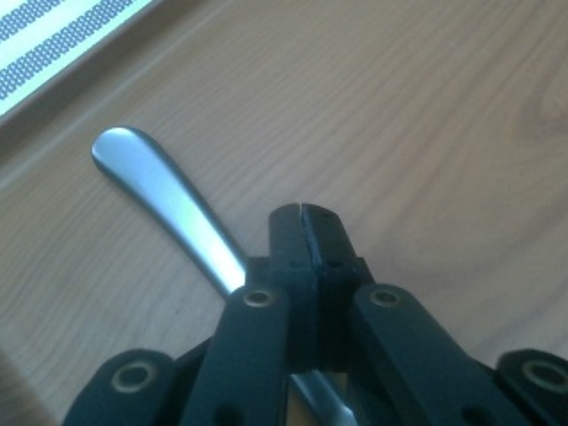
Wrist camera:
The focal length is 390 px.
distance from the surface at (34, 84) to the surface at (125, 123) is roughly 4.2 centimeters
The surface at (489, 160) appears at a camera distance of 12.7 centimeters.
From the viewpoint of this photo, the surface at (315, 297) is 7.8 centimeters away.
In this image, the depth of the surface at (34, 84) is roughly 13.5 centimeters.
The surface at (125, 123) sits 12.7 centimeters from the camera.
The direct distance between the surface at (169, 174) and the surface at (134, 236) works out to 2.9 centimeters.
